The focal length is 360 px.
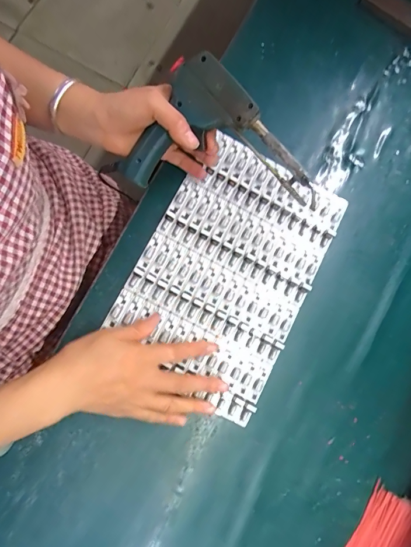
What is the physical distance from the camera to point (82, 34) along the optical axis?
1427 millimetres

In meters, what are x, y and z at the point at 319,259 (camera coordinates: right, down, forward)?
(0.141, -0.018, 0.449)

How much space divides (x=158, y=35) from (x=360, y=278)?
4.358ft

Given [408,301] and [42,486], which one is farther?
[408,301]

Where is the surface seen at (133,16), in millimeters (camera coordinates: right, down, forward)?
(-266, -957, 1348)

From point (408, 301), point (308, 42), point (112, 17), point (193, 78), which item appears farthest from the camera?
point (112, 17)

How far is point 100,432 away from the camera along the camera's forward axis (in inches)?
15.08

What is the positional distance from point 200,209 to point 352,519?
395 millimetres

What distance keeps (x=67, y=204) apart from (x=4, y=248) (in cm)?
18.2

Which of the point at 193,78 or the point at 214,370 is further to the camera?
the point at 214,370

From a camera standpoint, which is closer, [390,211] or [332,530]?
[332,530]

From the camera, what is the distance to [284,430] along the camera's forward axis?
0.413 metres

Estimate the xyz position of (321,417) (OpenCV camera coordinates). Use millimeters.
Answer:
(135, 167, 420)

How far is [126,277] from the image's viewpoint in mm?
414

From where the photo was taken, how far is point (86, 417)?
1.261 feet

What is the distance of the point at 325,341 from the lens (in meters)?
0.433

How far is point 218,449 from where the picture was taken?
15.80 inches

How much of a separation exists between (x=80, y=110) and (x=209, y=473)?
410 mm

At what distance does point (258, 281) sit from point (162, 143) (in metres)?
0.191

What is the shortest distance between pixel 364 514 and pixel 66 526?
323 mm

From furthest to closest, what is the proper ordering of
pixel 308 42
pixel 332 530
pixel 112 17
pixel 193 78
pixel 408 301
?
1. pixel 112 17
2. pixel 308 42
3. pixel 408 301
4. pixel 332 530
5. pixel 193 78

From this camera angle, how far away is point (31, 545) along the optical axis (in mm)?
364

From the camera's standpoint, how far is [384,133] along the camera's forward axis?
1.619 ft
